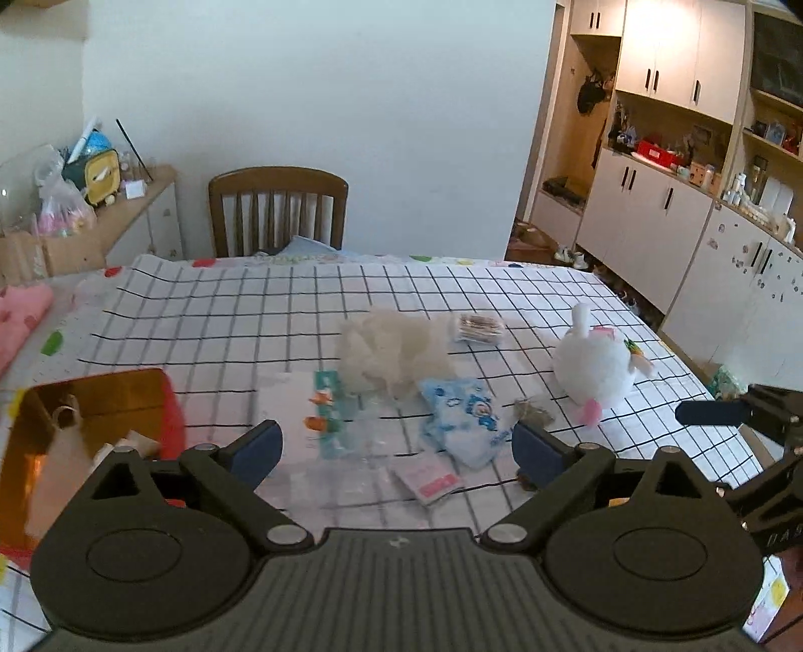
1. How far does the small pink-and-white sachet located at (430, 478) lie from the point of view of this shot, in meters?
0.311
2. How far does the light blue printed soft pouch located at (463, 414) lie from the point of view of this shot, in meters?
0.376
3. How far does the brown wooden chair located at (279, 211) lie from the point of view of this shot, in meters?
1.142
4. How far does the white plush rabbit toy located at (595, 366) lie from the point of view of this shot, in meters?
0.380
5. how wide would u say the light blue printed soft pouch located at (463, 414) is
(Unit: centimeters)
7.9
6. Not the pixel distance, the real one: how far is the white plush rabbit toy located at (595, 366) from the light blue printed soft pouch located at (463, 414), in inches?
6.3
